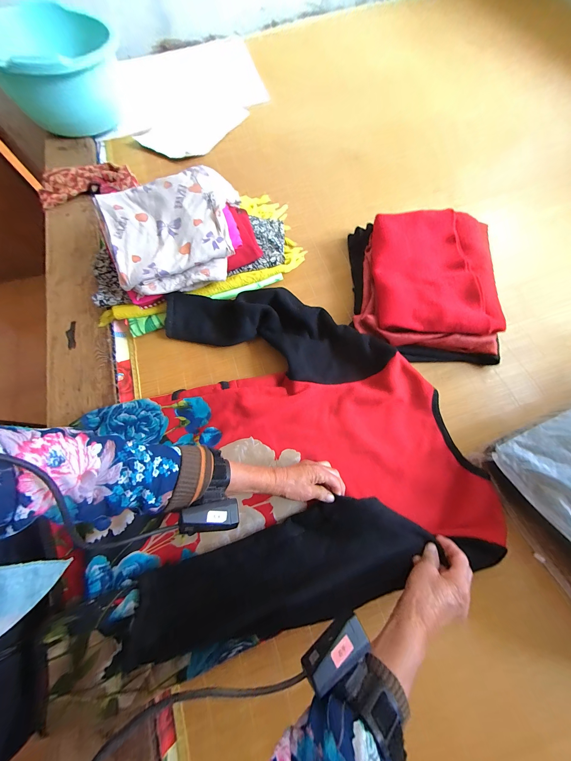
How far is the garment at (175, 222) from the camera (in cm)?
51.4
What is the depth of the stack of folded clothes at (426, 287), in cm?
52.5
